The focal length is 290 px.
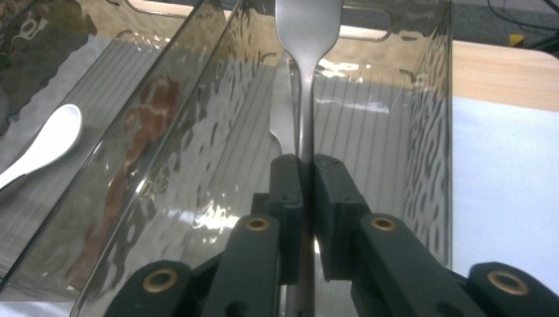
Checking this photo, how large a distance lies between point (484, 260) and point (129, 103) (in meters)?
0.252

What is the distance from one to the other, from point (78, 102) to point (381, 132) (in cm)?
29.3

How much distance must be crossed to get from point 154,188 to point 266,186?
88 mm

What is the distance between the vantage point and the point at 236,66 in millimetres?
237

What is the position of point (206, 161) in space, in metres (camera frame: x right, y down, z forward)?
(-0.055, 0.002, 0.217)

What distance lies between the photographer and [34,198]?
0.785 feet

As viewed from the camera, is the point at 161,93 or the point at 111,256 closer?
the point at 111,256

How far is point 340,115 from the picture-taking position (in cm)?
25.2

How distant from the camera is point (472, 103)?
0.244 metres

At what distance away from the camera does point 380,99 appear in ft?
0.841

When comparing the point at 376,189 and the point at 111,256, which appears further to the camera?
the point at 376,189

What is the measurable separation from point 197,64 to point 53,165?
158 millimetres

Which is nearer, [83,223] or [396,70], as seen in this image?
[83,223]

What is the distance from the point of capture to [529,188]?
208mm

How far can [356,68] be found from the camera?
10.63 inches

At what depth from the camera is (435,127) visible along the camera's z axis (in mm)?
174

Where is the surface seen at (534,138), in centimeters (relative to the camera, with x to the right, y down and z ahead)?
(20.2, -1.6, 22.5)

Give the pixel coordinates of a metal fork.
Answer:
[307,27]
